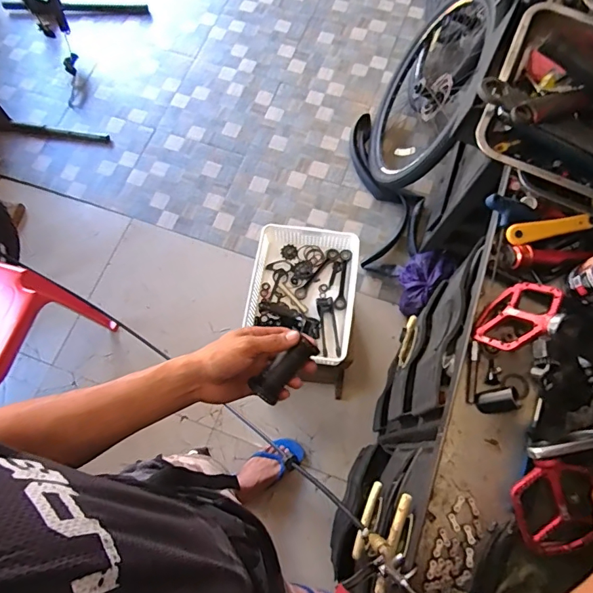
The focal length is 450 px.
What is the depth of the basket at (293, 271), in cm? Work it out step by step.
Edge pixels: (338, 231), (319, 365)
True size ≈ 33.5 cm
Apparent size = sqrt((338 - 319)^2 + (365 - 231)^2) = 135 px
Depth = focal length * true size / apparent size = 450 * 33.5 / 135 = 111.7 cm
